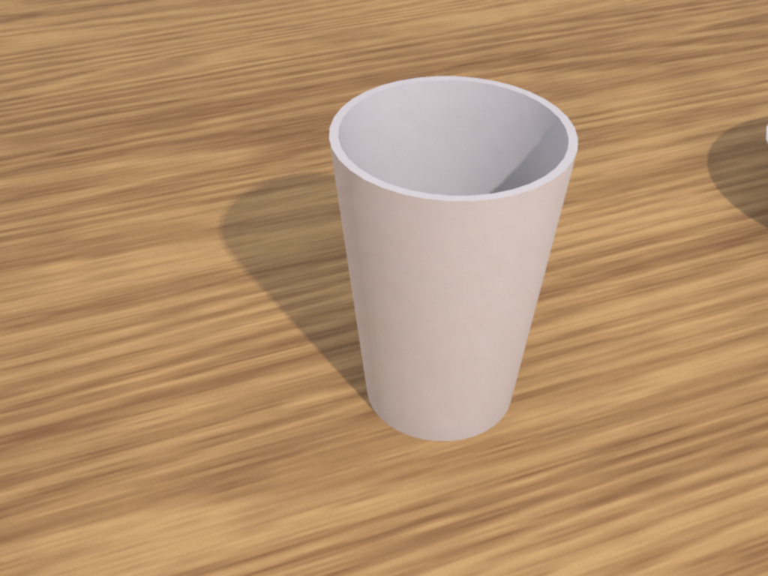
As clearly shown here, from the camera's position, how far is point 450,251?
0.33 meters

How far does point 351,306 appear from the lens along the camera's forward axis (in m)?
0.46

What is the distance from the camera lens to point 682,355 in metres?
0.43

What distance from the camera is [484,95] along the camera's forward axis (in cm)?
37.8

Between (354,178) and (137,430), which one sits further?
(137,430)

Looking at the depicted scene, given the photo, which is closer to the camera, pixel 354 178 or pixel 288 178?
pixel 354 178

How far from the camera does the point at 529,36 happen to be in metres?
0.68

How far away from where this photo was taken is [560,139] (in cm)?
35.5

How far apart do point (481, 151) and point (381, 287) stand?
2.83 inches

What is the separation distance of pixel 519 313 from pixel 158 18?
0.42 metres

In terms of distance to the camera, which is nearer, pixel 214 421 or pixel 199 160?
pixel 214 421

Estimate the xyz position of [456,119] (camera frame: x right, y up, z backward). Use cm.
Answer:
(2.6, 6.1, -38.5)

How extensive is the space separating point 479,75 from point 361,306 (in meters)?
0.30

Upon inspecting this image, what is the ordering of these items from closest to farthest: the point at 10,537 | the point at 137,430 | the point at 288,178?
the point at 10,537, the point at 137,430, the point at 288,178

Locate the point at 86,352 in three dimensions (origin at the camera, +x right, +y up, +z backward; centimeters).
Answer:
(-12.2, -2.6, -43.4)

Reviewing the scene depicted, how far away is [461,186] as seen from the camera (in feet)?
1.31

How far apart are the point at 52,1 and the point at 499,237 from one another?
49.6 centimetres

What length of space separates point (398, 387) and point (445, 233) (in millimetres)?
79

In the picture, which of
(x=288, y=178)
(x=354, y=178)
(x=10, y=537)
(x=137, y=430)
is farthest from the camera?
(x=288, y=178)

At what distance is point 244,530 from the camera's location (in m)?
0.36

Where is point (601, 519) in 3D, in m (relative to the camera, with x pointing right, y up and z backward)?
(0.075, -0.080, -0.367)

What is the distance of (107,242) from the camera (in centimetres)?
49.5

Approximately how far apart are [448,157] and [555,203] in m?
0.07
